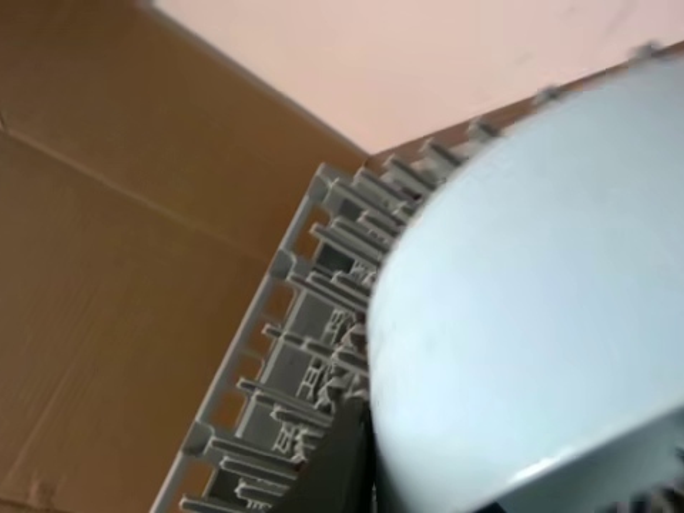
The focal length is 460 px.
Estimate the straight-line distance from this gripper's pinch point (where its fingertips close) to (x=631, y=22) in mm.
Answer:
332

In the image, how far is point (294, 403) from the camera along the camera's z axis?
0.462 metres

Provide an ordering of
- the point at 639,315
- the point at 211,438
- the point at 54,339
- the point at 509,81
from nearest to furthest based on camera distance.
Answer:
the point at 639,315 → the point at 509,81 → the point at 211,438 → the point at 54,339

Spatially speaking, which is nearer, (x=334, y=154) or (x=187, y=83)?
(x=187, y=83)

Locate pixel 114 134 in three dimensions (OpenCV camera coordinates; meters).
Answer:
(-0.275, -0.149, 0.587)

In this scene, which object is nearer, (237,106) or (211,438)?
(211,438)

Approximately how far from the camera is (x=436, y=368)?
0.075 meters

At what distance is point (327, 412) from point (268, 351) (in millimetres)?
91

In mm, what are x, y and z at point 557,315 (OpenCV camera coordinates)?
(31, 8, 63)

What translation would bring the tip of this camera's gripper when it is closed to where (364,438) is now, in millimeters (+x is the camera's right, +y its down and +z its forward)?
(-3, -3, -15)

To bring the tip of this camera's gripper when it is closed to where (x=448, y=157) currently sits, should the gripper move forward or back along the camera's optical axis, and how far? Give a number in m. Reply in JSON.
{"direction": "forward", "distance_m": 0.231}

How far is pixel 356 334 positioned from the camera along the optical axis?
1.430 feet

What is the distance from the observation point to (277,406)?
473mm

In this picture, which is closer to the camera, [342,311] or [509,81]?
[509,81]

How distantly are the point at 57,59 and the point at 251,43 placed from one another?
222 mm

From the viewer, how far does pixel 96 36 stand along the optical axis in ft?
1.890

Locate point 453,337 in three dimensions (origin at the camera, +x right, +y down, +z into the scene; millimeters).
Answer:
(18, 13, 75)

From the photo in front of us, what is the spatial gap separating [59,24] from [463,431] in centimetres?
67.1

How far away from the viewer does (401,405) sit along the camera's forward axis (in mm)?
79

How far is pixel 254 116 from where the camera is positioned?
649 mm

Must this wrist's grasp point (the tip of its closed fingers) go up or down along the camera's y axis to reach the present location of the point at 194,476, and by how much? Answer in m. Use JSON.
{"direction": "down", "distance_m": 0.178}

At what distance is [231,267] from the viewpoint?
64.5 centimetres

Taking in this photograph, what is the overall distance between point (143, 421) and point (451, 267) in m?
0.629

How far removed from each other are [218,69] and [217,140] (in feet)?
0.309

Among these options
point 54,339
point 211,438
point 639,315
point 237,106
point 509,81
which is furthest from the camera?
point 237,106

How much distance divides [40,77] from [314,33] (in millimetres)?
325

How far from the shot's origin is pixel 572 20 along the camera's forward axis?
315 millimetres
